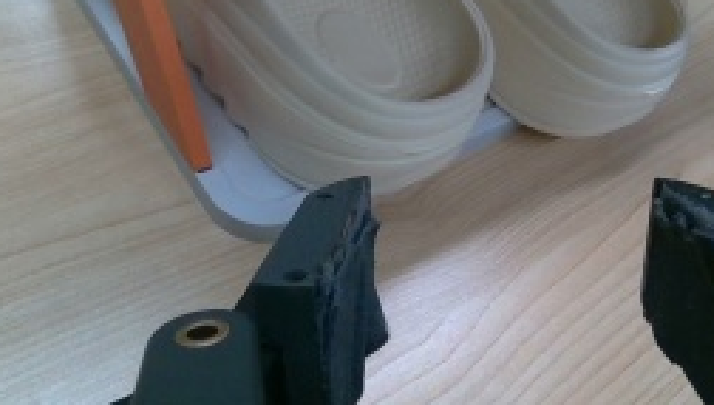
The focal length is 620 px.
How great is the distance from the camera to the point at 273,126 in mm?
212

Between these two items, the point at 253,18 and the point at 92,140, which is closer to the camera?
the point at 253,18

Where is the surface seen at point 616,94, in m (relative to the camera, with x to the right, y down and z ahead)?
(0.104, -0.043, 0.234)

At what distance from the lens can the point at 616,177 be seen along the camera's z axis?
0.28 metres

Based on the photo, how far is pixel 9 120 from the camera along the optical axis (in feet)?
0.77

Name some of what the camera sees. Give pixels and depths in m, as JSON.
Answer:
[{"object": "beige slippers", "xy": [417, 7], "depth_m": 0.232}]

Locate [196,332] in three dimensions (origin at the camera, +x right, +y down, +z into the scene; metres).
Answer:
(-0.019, 0.016, 0.078)

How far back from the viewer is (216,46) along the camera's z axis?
0.22m

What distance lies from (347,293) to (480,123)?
19.0 cm

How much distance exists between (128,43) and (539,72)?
0.15 metres

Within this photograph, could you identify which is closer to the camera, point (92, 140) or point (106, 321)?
point (106, 321)

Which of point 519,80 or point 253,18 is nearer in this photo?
point 253,18

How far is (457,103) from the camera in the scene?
0.20 m

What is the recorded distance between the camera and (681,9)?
9.67 inches

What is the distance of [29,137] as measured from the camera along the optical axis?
23.1cm

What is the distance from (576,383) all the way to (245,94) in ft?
0.52

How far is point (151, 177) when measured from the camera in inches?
9.14
